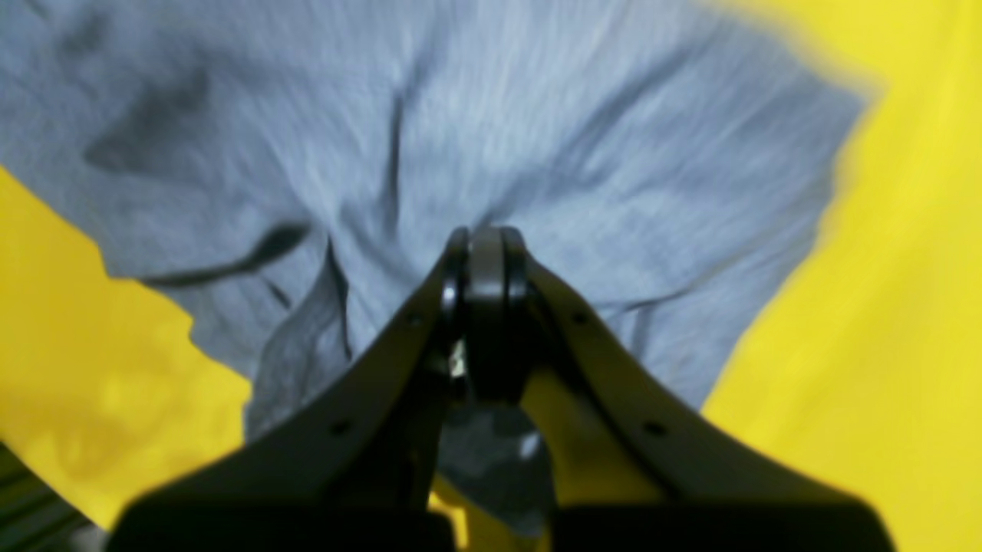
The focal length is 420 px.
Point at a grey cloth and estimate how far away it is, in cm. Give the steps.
Location: (553, 114)
Endpoints: (64, 218), (818, 218)
Size in pixels = 818 − 64 = 754 px
Physical size ≈ 31.9 cm
Depth = focal length × physical size ÷ size in pixels = 420 × 31.9 ÷ 754 = 17.8 cm
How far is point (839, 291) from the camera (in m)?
0.18
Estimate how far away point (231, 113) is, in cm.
17.7
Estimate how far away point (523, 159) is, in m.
0.18
